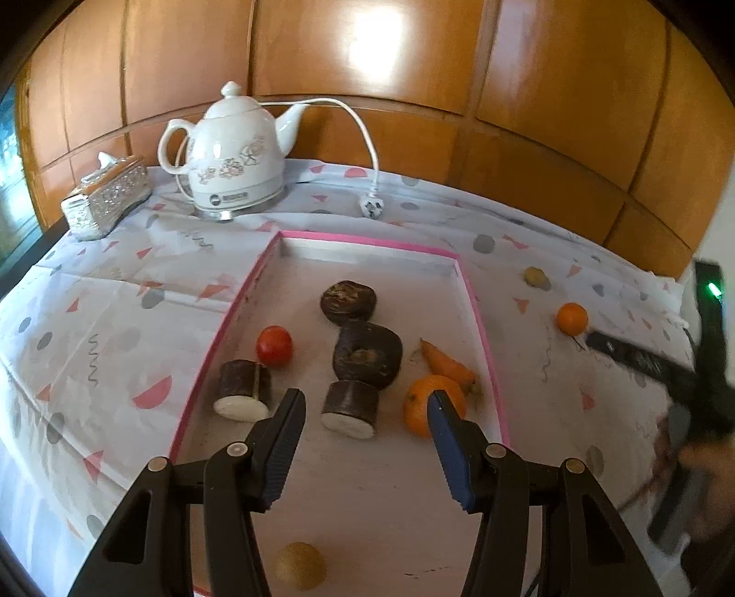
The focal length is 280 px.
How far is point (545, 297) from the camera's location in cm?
30.7

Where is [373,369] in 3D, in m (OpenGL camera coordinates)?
(0.006, -0.031, -0.173)

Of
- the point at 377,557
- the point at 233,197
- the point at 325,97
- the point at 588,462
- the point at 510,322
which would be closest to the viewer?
the point at 377,557

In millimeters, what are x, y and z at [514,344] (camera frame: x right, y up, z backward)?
(143, -24, -241)

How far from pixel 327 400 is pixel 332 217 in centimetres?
23.3

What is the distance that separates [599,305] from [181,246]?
1.917ft

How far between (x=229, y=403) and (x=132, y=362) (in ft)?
0.408

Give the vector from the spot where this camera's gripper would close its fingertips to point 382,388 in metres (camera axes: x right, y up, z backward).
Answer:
(0.012, -0.009, -0.047)

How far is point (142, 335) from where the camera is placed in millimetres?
195

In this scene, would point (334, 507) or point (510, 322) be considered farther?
point (510, 322)

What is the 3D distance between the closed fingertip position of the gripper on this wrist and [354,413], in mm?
21

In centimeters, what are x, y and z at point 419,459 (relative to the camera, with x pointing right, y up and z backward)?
(3.4, -8.6, -15.7)

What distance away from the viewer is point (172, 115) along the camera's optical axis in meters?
0.369

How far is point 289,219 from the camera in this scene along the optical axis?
31.6 cm

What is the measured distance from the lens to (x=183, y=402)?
0.533ft

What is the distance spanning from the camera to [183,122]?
0.863 ft

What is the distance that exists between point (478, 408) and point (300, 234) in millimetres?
225

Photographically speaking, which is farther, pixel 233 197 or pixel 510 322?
pixel 233 197

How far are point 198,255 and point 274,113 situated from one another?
30.7 centimetres

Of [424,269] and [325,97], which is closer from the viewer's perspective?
[424,269]

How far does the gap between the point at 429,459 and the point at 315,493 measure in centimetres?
7.2

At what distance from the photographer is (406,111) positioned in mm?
364

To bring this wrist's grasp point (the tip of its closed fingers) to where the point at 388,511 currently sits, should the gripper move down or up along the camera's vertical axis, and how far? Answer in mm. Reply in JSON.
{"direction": "down", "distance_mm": 74}

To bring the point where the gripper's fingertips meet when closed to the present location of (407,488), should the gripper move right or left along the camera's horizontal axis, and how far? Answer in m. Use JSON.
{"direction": "right", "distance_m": 0.026}

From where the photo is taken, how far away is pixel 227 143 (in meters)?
0.272

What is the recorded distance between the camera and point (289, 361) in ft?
0.610

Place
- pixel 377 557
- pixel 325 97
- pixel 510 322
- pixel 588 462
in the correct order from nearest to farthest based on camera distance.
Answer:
pixel 377 557 < pixel 588 462 < pixel 510 322 < pixel 325 97
